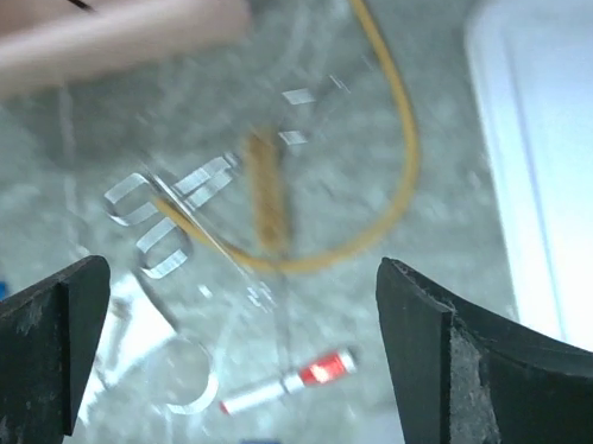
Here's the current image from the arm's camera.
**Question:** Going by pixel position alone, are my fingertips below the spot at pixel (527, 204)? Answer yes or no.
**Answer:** yes

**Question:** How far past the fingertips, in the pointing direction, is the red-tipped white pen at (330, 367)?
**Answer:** 2.9 inches

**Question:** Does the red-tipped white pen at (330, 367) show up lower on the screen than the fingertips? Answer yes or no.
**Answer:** yes

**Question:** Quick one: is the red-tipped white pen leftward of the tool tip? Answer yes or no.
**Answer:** no

